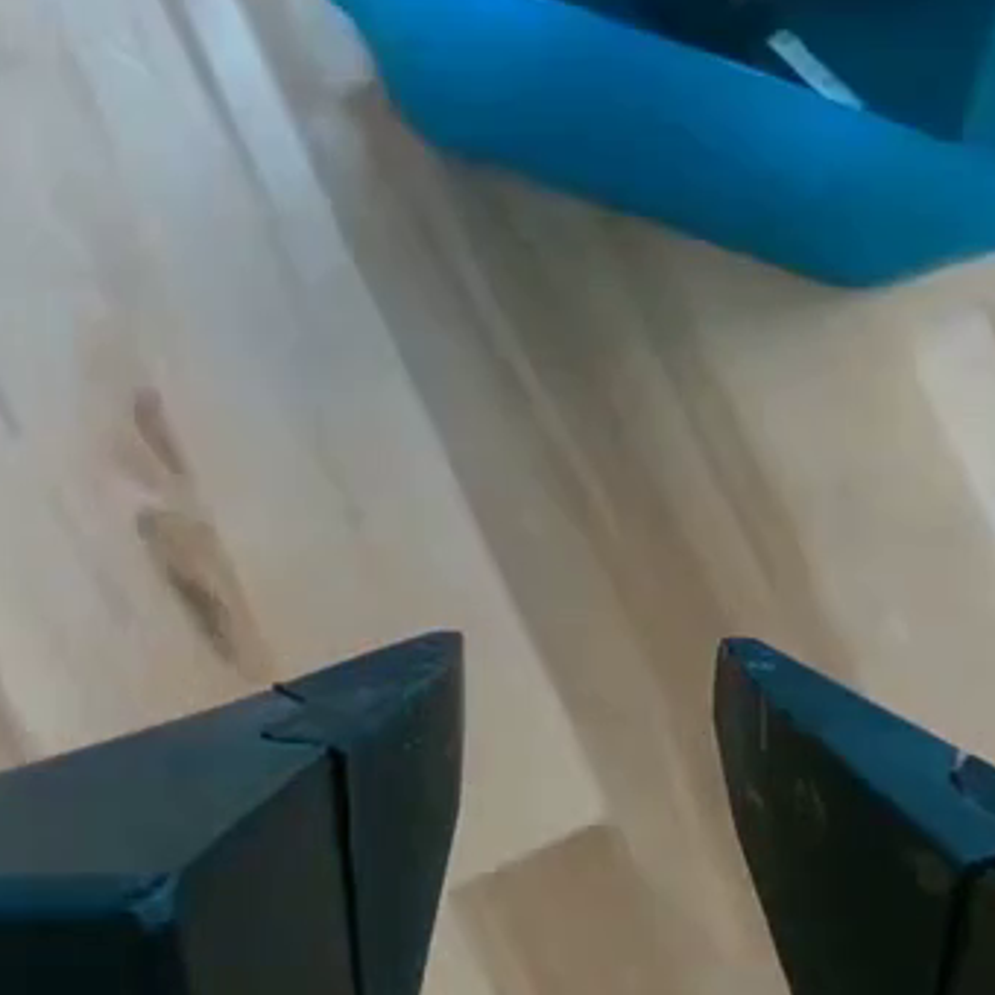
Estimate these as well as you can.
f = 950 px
Prompt: In which direction and by how much should the end effector translate sideways to align with the tub at pixel 788,159 (centimetres)? No need to be exact.
Response: 3 cm right.

Prompt: Estimate the camera's range to the tub at pixel 788,159. Give it in centimetres. No need to be exact.
Response: 13 cm.

Prompt: Using the camera on the wrist, should the hand be nudged up or down to point right at the tub at pixel 788,159?
Response: Up.

